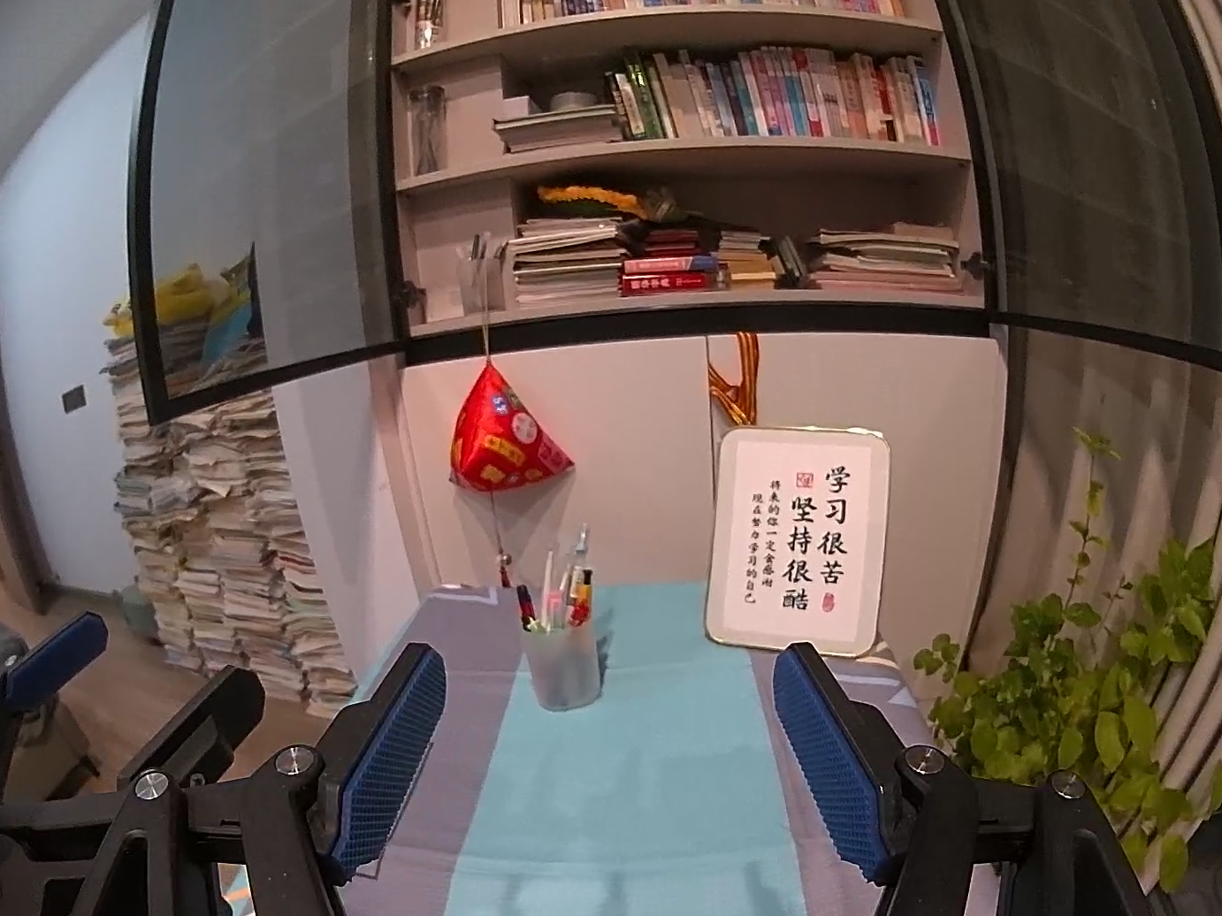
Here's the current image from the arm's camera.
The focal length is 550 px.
The true width of the frosted pen cup at [564, 668] is 6.4 centimetres.
The camera sees the frosted pen cup at [564, 668] at a depth of 48.8 centimetres.
